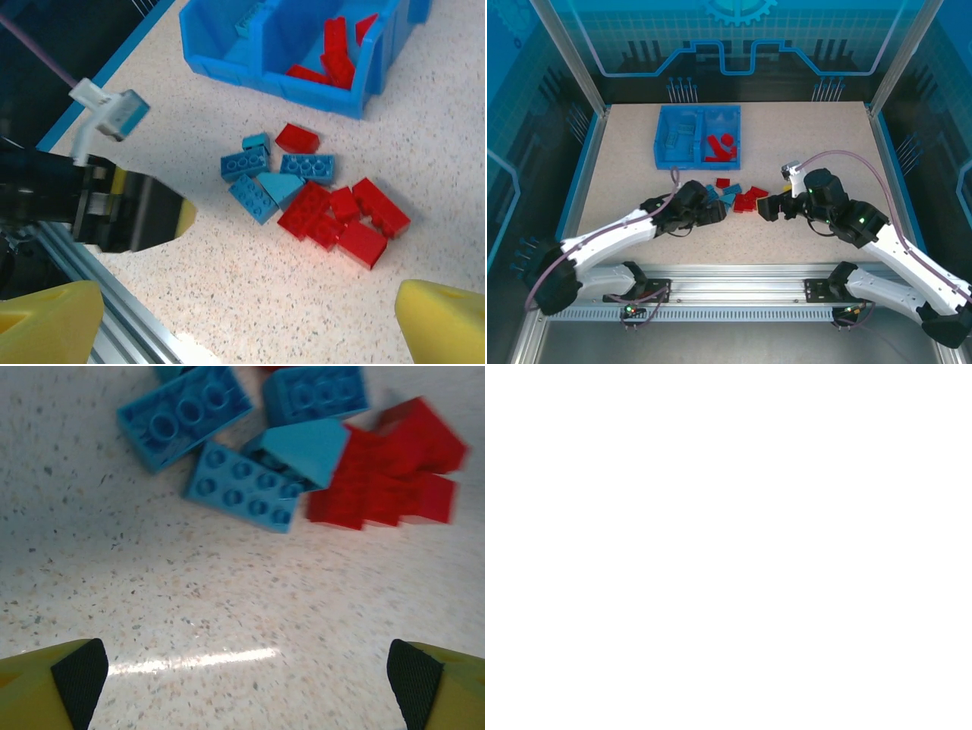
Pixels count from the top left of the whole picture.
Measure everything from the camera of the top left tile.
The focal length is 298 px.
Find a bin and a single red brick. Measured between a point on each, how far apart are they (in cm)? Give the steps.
Bin: at (227, 68), depth ≈ 44.4 cm
Single red brick: at (297, 138), depth ≈ 38.3 cm
Gap in the image plane ≈ 14.8 cm
Depth gap = 44.4 − 38.3 = 6.1 cm
Straight-line distance = √(gap in the image plane² + depth gap²) = √(14.8² + 6.1²) = 16.0 cm
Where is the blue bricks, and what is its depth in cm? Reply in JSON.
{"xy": [254, 199], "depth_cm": 36.9}
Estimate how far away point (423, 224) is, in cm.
30.8
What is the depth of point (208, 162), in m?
0.448
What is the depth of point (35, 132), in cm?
66.1
